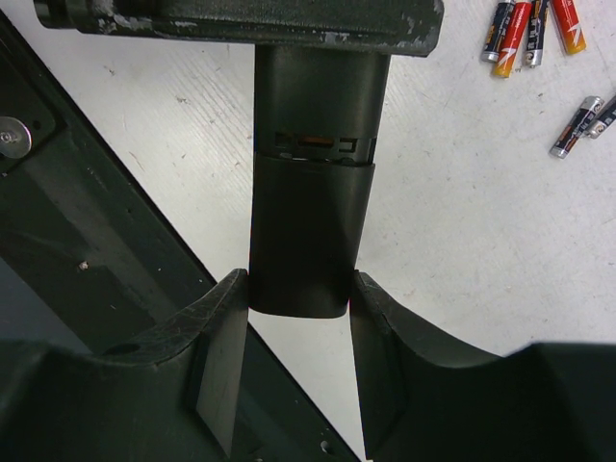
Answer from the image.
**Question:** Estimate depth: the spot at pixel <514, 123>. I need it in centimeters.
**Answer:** Roughly 26 centimeters.

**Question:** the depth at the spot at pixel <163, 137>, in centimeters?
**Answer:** About 27 centimeters.

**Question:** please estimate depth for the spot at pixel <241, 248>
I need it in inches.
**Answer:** Close to 12 inches.

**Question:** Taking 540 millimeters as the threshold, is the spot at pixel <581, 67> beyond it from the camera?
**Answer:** No

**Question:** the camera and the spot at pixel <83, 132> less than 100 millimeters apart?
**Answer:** No

